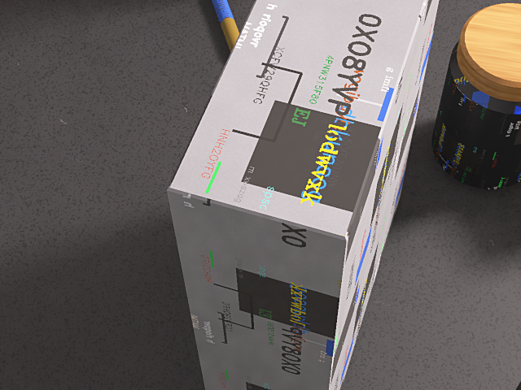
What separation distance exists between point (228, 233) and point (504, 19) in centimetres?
24.9

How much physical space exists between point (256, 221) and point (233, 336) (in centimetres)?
9.6

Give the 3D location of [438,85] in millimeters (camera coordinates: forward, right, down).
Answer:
(580, 111, -68)

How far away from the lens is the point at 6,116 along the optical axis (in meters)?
0.573

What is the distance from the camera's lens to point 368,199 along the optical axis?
0.315m

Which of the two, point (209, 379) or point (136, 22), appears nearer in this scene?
point (209, 379)

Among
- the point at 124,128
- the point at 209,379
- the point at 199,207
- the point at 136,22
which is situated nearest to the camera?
the point at 199,207

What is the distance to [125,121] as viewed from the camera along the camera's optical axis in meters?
0.570

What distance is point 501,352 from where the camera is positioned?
0.485 meters

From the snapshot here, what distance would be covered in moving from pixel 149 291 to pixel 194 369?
5.2 cm

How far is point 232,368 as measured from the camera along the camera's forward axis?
0.398 meters

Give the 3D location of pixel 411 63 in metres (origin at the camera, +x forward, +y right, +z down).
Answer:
(0.340, 0.055, -0.048)

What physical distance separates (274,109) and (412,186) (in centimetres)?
25.3

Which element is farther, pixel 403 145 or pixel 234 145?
pixel 403 145

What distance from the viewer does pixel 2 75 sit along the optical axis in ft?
1.939

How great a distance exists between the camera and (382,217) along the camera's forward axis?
0.420 metres

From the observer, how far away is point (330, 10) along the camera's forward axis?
32.5cm

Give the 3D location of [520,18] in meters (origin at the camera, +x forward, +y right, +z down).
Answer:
(0.480, 0.134, -0.091)

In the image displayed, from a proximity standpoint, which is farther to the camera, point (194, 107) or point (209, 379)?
point (194, 107)

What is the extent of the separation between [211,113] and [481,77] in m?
0.208

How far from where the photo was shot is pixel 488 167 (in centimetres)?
51.4

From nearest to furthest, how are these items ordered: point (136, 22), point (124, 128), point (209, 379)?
point (209, 379), point (124, 128), point (136, 22)

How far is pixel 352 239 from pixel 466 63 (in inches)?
8.04
